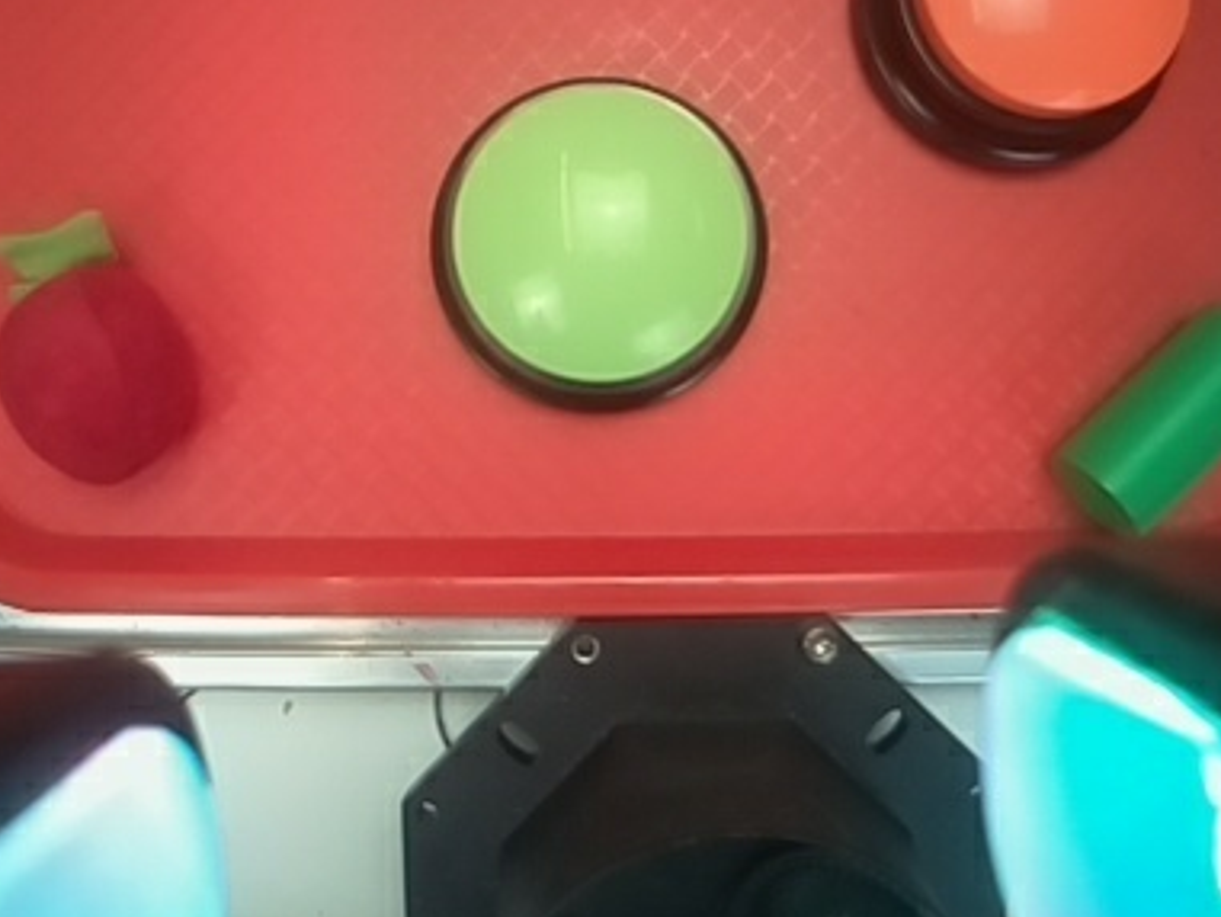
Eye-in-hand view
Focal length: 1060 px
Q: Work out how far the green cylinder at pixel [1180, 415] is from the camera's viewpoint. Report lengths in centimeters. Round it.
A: Around 26 cm.
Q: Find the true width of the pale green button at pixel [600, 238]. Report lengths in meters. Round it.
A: Around 0.08 m.
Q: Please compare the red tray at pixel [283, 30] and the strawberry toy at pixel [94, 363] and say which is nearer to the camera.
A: The strawberry toy.
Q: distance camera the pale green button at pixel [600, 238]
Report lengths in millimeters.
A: Around 257 mm.
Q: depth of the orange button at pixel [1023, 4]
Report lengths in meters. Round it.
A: Around 0.26 m.
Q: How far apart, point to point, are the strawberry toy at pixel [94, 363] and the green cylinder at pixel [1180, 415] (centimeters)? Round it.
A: Around 27 cm.
